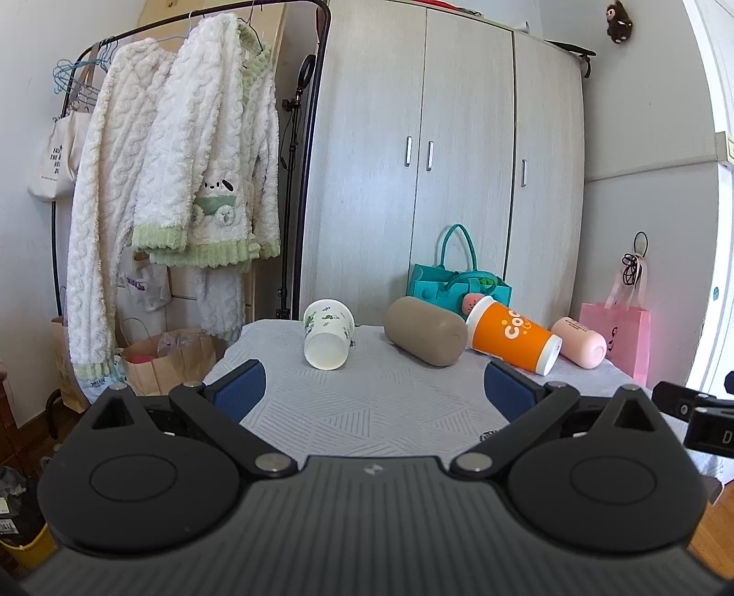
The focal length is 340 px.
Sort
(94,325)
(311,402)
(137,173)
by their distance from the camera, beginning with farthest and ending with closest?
(137,173) > (94,325) > (311,402)

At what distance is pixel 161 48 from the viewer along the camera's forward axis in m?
0.663

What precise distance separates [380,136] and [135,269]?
3.165 ft

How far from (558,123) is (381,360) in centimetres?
119.5

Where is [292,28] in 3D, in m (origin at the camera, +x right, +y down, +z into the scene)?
(-0.323, -1.054, 1.097)

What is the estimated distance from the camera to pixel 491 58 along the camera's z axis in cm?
100.3

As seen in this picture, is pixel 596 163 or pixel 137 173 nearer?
pixel 137 173

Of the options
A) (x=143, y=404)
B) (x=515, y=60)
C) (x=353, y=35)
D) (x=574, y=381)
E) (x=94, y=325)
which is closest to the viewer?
(x=143, y=404)

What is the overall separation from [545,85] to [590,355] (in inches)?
44.22

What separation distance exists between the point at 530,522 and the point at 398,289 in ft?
3.519

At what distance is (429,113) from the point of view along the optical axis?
1.021 metres

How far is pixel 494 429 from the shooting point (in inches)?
11.62

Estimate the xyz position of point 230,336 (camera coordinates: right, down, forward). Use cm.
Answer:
(-46.8, 17.6, 106.3)

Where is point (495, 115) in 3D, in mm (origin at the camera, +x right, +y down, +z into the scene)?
(440, -593, 1046)

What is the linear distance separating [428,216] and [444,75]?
19.97 inches

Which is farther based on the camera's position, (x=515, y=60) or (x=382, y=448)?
(x=515, y=60)

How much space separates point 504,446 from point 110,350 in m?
0.952

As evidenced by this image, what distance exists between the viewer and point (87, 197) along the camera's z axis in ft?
1.904

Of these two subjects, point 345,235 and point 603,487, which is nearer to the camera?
point 603,487

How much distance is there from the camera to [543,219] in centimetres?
113.7

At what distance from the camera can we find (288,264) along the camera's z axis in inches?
47.06

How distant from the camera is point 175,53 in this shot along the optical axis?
67.9cm

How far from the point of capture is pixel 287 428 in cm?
27.3
